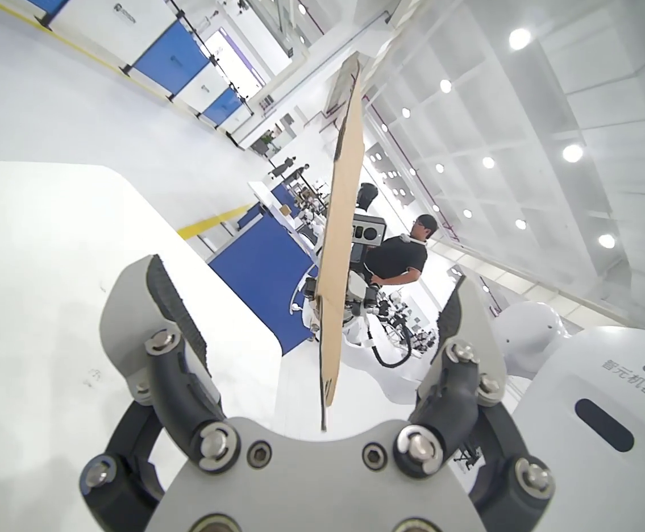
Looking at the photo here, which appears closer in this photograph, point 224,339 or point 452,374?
point 452,374

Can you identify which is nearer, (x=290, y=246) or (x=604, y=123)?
(x=290, y=246)

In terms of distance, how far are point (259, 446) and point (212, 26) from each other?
7.91 m

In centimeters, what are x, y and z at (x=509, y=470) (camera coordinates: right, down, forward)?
(4.5, 4.9, 6.2)

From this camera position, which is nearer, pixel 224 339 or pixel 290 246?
pixel 224 339

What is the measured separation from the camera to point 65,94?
6.277ft

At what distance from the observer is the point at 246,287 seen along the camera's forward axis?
1.29 metres

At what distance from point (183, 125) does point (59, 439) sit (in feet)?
16.19

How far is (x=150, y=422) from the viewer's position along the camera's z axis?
7.3 centimetres

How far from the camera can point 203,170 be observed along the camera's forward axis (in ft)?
11.63

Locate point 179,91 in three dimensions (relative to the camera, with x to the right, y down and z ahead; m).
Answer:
(-2.329, -2.857, 4.241)

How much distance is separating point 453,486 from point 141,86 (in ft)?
16.79

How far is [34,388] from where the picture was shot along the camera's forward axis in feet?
0.75

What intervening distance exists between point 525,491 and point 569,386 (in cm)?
38.7

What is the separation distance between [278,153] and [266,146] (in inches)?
13.48

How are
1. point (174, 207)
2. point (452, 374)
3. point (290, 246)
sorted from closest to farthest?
point (452, 374) → point (290, 246) → point (174, 207)

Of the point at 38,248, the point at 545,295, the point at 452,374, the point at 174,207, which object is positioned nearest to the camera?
the point at 452,374

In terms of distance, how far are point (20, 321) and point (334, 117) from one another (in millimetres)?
7911

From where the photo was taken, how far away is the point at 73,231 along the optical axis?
382 millimetres

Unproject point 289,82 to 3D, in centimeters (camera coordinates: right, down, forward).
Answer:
(-74.5, -415.4, 602.6)

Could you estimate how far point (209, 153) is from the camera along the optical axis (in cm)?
431.1

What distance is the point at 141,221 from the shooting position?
0.55 meters

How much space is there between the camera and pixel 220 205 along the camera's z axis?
3.29m
